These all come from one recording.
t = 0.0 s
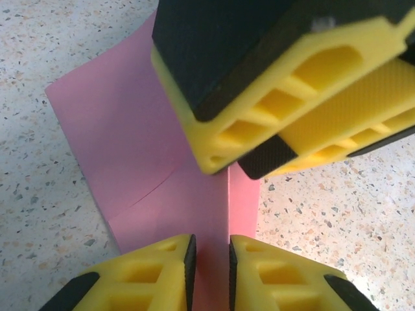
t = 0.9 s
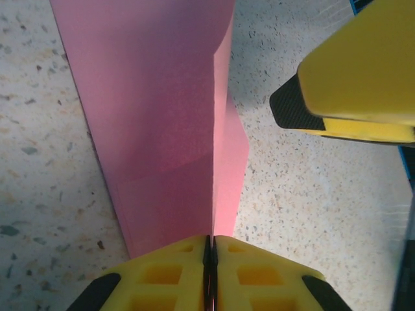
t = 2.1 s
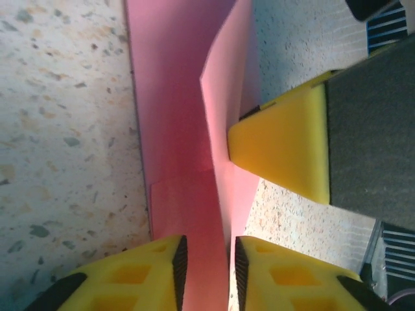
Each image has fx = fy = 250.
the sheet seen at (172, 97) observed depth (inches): 4.1
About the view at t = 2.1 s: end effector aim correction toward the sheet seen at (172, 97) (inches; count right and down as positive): [-0.6, -1.8]
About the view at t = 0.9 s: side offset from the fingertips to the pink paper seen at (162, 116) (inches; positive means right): -1.0
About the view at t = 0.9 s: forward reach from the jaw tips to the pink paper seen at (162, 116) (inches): 2.0
